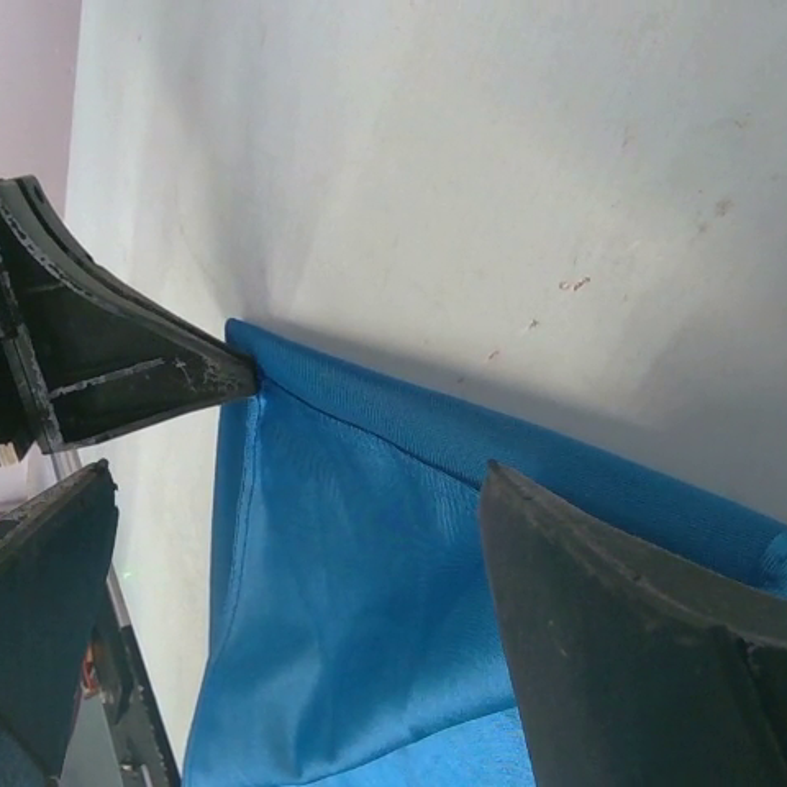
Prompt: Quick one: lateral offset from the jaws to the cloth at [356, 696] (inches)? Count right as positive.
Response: 0.7

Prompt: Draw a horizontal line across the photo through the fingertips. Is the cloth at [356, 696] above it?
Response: no

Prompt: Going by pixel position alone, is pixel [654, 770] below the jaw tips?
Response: yes

